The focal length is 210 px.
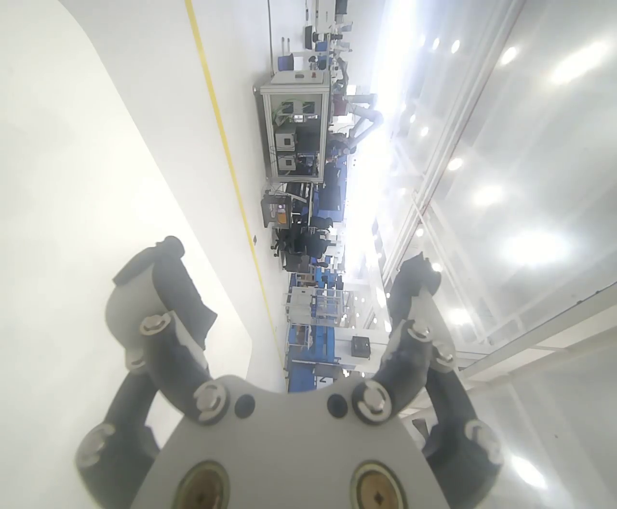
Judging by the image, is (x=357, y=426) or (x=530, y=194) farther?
(x=530, y=194)

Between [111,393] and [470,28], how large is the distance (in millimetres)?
6515

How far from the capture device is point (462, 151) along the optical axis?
183.65 inches

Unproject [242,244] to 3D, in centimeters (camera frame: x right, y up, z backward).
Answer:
(-63.6, 9.5, -250.2)

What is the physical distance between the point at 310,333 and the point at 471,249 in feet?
15.072

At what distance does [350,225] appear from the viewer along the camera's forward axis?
19.819ft

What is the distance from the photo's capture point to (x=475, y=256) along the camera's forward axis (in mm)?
4735

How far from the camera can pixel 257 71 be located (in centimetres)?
254.6

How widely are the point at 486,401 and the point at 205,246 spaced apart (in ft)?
21.442

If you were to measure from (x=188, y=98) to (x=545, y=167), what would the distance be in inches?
195.48

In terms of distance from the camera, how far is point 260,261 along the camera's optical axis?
329.8 cm

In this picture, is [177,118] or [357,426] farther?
[177,118]

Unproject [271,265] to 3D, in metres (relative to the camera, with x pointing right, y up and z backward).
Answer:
(-0.477, -0.249, -4.072)

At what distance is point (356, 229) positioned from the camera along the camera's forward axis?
6.145m

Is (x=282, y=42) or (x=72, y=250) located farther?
(x=282, y=42)

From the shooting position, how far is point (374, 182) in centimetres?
557.4

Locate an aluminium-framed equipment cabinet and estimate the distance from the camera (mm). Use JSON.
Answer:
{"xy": [294, 129], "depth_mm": 2952}

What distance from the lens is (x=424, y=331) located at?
8.1 centimetres
